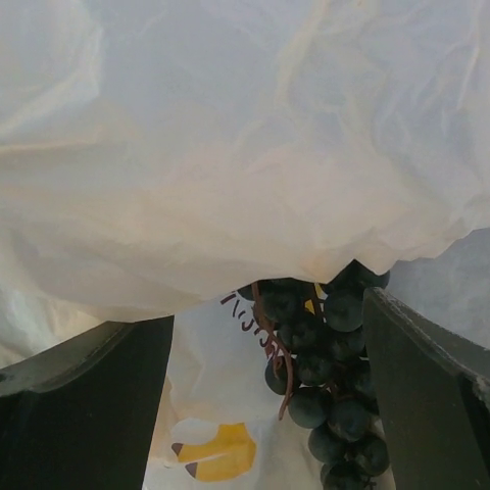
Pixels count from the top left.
Input: What 3D move in camera directions (left/right, up/down, forward/back) takes the dark purple fruit at (371, 459) to the position of the dark round fruit at (310, 398)? Use centimeters. Count left and up and forward as positive. Answer in JSON.
Output: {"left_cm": 2.1, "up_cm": 2.0, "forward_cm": 0.4}
Input: Does the dark round fruit at (310, 398) span less than 3 cm in width? Answer in JSON.
Output: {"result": true}
